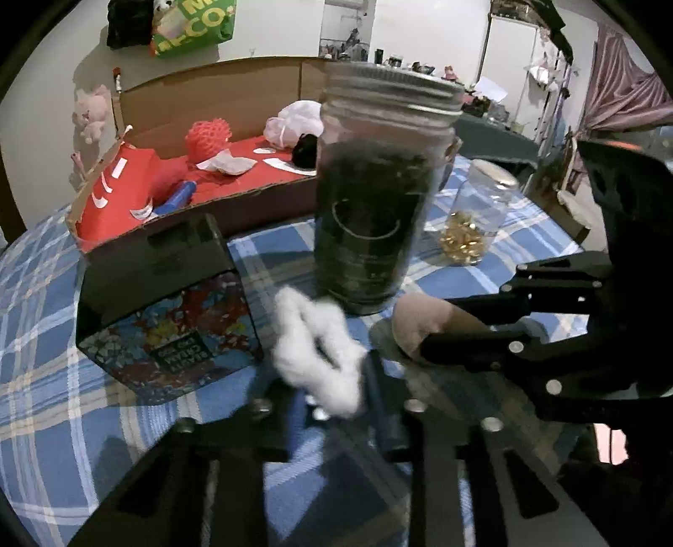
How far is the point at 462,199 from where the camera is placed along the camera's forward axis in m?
0.169

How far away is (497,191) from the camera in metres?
0.142

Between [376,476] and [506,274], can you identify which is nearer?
[376,476]

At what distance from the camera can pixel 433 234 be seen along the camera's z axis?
211 mm

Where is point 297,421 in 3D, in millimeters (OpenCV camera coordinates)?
(-14, 46, 83)

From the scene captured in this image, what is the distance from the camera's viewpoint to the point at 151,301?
6.6 cm

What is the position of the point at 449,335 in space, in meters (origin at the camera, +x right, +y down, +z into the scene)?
(0.055, 0.021, 0.117)

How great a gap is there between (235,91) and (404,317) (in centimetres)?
38.8

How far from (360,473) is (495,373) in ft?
0.322

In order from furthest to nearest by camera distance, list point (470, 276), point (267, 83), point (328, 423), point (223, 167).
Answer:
point (267, 83) > point (223, 167) > point (470, 276) > point (328, 423)

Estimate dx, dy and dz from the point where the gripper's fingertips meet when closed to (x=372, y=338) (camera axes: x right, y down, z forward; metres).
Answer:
(0.020, -0.009, 0.010)

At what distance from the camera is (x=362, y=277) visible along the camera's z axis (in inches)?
5.01

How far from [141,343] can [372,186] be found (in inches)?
4.08

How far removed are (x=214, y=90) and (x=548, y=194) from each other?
270.0cm

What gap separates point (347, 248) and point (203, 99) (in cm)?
35.5

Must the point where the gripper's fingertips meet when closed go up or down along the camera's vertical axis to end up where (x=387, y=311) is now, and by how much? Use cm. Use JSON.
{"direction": "up", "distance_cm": 2.3}

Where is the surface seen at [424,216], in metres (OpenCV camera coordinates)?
(0.040, -0.034, 0.110)

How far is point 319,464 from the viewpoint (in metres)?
0.095

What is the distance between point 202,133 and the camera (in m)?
0.233

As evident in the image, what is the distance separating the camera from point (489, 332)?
4.20 inches

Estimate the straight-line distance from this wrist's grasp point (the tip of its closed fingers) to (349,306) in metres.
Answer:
0.031

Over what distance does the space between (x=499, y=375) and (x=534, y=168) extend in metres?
1.889

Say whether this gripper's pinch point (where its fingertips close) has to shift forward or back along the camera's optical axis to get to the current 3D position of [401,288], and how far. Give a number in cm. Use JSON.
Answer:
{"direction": "forward", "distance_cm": 3.7}

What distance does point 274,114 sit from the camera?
0.333 metres

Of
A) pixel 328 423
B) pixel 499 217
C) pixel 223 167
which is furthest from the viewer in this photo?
pixel 223 167

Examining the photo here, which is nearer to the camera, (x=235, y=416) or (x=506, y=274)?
(x=235, y=416)

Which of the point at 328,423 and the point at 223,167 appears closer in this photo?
the point at 328,423
